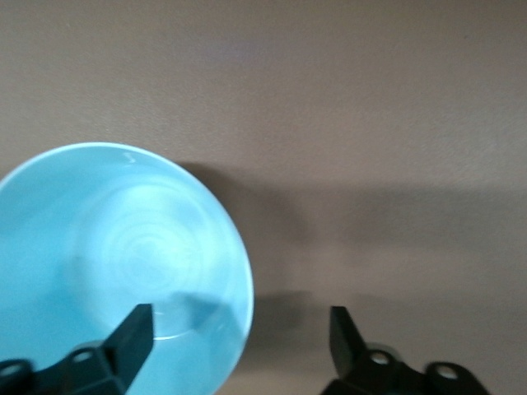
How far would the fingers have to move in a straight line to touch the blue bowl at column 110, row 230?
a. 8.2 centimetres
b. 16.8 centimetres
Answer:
a. 8.2 centimetres
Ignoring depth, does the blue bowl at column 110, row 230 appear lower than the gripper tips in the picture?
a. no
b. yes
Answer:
a. no
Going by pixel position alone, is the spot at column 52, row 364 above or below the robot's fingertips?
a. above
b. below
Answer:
b. below
